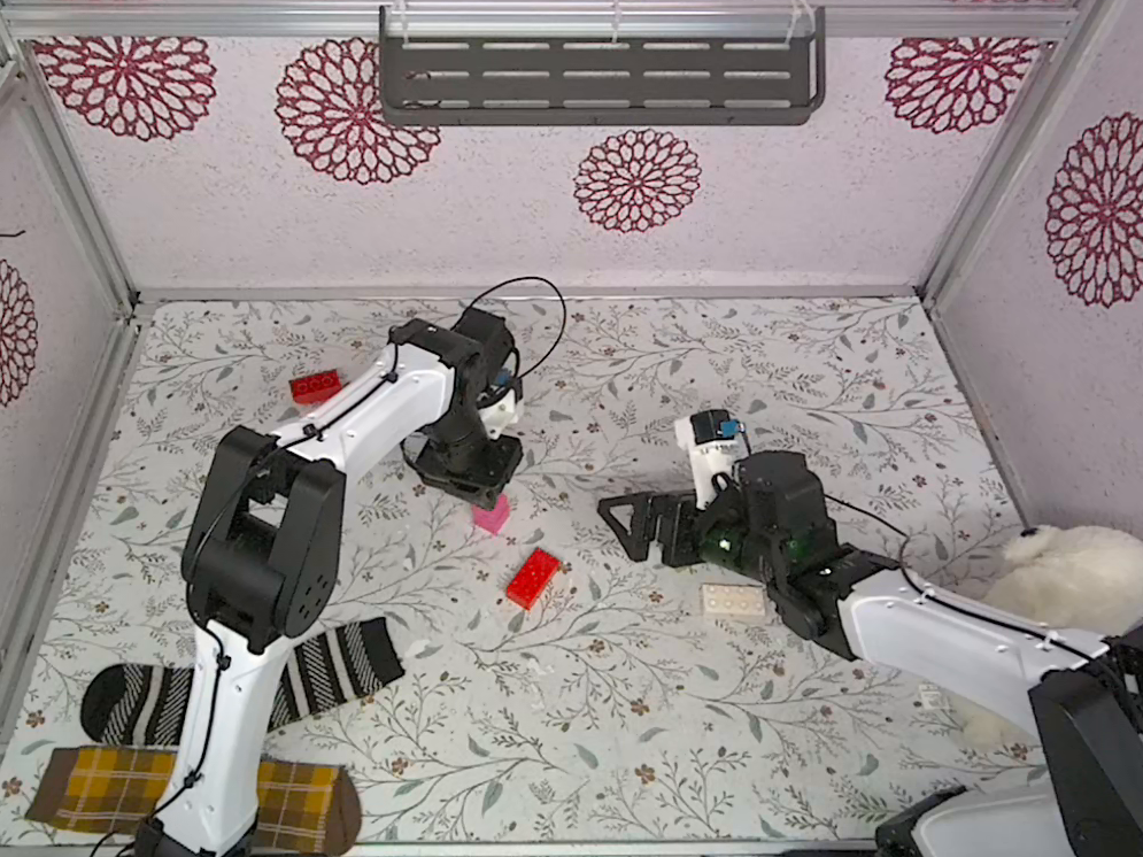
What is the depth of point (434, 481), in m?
0.887
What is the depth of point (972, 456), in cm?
107.3
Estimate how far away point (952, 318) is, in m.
1.268
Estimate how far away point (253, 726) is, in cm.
63.1
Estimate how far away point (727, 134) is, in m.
1.095
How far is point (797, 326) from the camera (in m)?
1.210
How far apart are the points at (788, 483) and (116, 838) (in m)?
0.610
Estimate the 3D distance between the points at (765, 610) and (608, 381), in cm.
36.0
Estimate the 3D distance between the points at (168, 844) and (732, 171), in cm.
97.9
